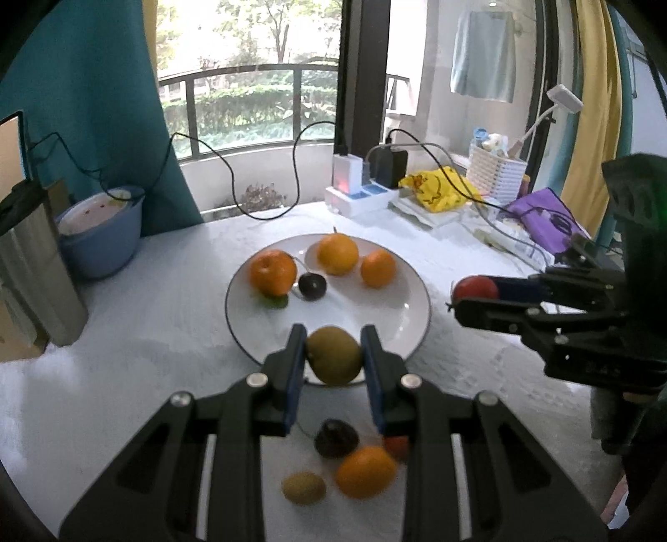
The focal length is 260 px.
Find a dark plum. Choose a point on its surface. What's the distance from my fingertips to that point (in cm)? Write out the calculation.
Where the fingertips would meet: at (331, 335), depth: about 13.1 cm
Dark plum: at (312, 286), depth: about 22.3 cm
Forward = object depth - fingertip depth = 22.3 - 13.1 = 9.2 cm
Right of the fingertips: about -1.7 cm
Down from the fingertips: about -2.0 cm
Distance = sqrt(forward^2 + right^2 + down^2) = sqrt(9.2^2 + (-1.7)^2 + (-2.0)^2) = 9.6 cm
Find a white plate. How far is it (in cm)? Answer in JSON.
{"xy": [411, 309], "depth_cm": 21.8}
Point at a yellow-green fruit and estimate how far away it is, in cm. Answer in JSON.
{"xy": [334, 355], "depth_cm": 10.2}
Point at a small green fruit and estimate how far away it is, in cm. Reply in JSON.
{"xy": [303, 488], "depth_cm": 10.3}
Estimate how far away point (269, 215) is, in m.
0.372
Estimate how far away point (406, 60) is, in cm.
153.9
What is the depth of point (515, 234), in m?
0.307
